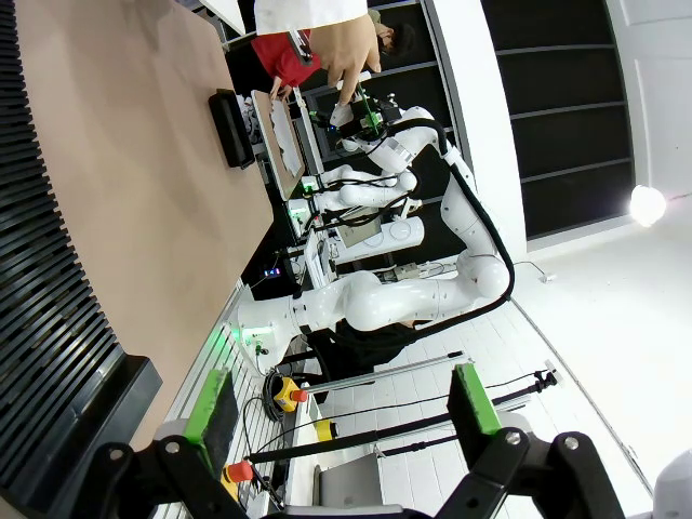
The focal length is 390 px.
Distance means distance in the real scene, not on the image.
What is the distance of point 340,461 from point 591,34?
5.825 m

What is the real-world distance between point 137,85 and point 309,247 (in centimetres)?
181.4

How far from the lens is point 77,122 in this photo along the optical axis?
31.7 cm

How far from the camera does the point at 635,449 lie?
1.998m

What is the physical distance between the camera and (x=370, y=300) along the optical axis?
37.70 inches

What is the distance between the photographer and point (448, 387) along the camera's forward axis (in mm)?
3468

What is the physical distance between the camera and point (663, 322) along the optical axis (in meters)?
2.946

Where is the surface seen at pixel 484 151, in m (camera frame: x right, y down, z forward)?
(1.767, -1.440, 4.629)

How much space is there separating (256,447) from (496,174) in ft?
15.446

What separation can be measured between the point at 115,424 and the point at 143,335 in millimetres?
150

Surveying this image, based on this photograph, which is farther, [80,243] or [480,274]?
[480,274]

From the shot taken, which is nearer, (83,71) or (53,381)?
(53,381)

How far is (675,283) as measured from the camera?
3.349 meters

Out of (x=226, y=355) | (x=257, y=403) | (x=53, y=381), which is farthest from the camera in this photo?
(x=257, y=403)

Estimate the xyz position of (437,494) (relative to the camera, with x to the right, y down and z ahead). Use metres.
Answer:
(0.634, 1.587, 2.345)

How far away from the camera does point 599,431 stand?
2.293m

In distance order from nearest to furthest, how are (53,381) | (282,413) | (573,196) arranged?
1. (53,381)
2. (282,413)
3. (573,196)

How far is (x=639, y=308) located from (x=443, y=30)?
12.594 ft

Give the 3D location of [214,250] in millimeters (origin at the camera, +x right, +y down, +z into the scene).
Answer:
(-220, -25, 634)

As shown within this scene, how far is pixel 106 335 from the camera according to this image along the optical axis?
28.5 centimetres

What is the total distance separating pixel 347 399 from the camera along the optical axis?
371.6cm

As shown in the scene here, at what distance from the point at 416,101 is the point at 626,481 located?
4.522 metres

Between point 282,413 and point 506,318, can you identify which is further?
point 506,318
